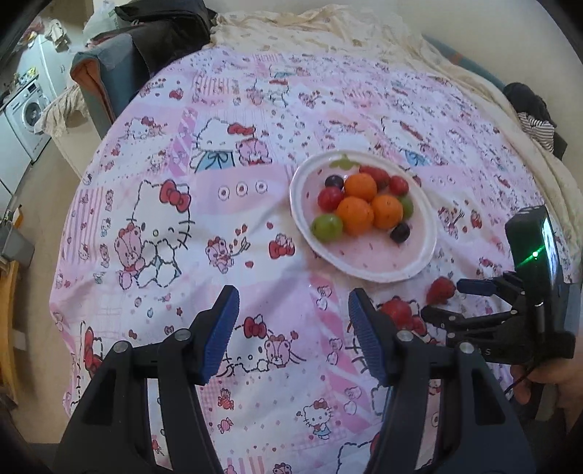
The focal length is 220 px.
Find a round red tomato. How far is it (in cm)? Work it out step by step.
Pixel: (331, 196)
Edges: (321, 209), (337, 187)
Apparent size = √((337 - 321)² + (209 - 187)²) = 27 px
True size ≈ 3.2 cm
Distance = focal length × true size / apparent size = 220 × 3.2 / 27 = 26.1 cm
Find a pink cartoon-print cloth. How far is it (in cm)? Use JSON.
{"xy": [179, 211], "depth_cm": 22.4}
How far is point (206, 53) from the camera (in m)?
0.416
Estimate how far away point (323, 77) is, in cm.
45.4
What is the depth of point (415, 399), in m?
0.043
